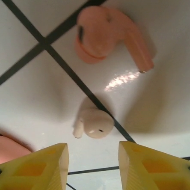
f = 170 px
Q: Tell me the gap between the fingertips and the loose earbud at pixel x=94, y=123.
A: 0.019 m
